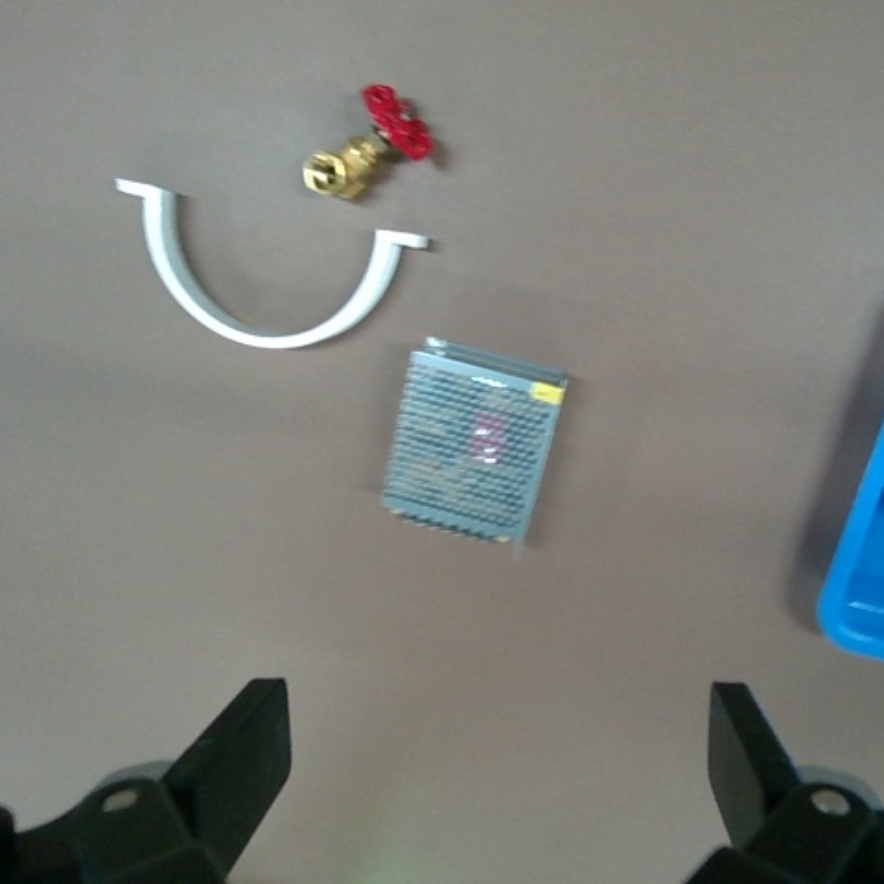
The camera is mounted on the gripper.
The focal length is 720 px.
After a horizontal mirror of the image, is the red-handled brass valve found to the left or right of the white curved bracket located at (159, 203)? left
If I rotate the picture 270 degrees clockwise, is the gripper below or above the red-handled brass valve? above
